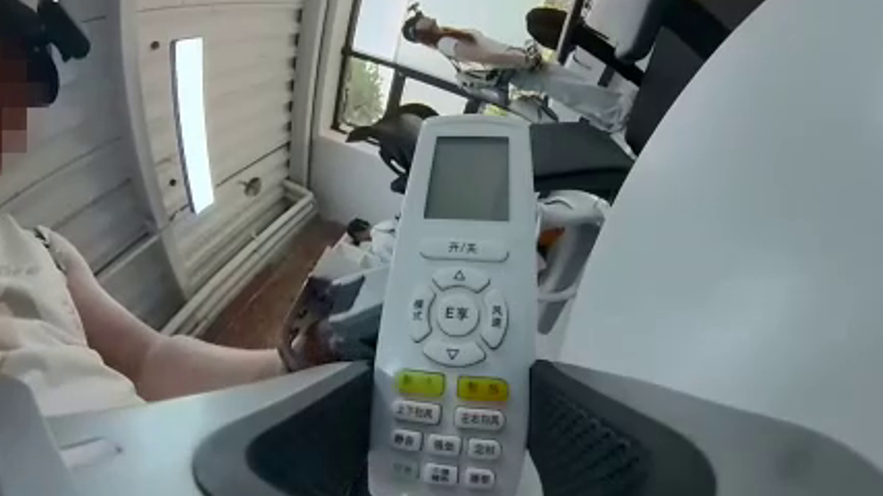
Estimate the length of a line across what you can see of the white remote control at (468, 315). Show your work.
Physical span ~ 4.7 cm
Endpoints: (384, 308), (534, 322)
Span in the image = sqrt((534 - 384)**2 + (322 - 308)**2) = 151 px
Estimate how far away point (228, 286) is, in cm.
289.9
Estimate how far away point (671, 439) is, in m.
0.04
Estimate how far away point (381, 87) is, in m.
3.54
